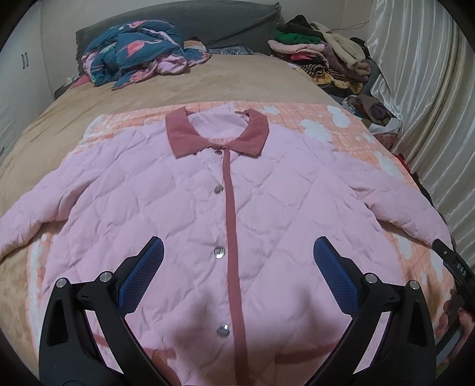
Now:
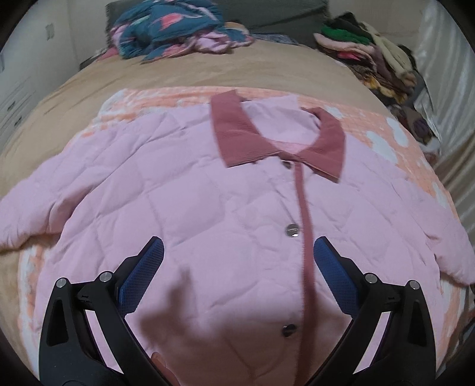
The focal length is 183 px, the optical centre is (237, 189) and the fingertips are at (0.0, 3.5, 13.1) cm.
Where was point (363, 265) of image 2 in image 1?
[279, 209]
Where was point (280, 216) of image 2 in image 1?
[209, 181]
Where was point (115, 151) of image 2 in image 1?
[104, 158]
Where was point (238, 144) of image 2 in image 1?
[184, 143]
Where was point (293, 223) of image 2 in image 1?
[219, 185]
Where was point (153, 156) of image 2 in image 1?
[130, 159]
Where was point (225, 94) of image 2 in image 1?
[177, 111]
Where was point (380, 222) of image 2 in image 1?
[297, 181]
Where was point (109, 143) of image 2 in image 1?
[99, 154]
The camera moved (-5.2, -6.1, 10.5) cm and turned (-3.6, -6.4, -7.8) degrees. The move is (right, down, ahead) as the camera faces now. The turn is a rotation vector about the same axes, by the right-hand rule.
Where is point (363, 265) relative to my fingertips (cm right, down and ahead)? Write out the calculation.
Match in image 1: (279, 209)
Lens distortion: too large to triangulate
Estimated depth ≈ 15.3 cm
Right of the camera ≈ 13.9 cm
Down from the camera ≈ 8.4 cm
From the fingertips = (right, down, depth) − fingertips = (13.9, 8.4, 15.3) − (0.0, 3.5, 13.1) = (13.9, 4.9, 2.2) cm
Between the fingers? no
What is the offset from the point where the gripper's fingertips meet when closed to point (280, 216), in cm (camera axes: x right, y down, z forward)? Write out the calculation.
Match in image 1: (209, 181)
Lens distortion: small
Corrected for the turn = (209, 181) rotated by (3.6, 6.4, 7.8) degrees = (232, 167)
Disparity in y = 167 − 216 = -49 px
Pixels from centre = 167 − 189 = -22 px
Depth = (focal length × move down − pixels from centre × move ahead) ÷ disparity = (183 × (-6.1) − (-22) × 10.5) ÷ (-49) = (-1116.3 − (-231)) ÷ (-49) = -885.3 ÷ (-49) = 18.1 cm
Right of the camera = (x − centre x) × depth ÷ focal length = (280 − 237) × 18.1 ÷ 183 = 4.3 cm
Down from the camera = (y − centre y) × depth ÷ focal length = (216 − 189) × 18.1 ÷ 183 = 2.7 cm
From the fingertips = (right, down, depth) − fingertips = (4.3, 2.7, 18.1) − (0.0, 3.5, 13.1) = (4.3, -0.8, 5.0) cm
Between the fingers? no
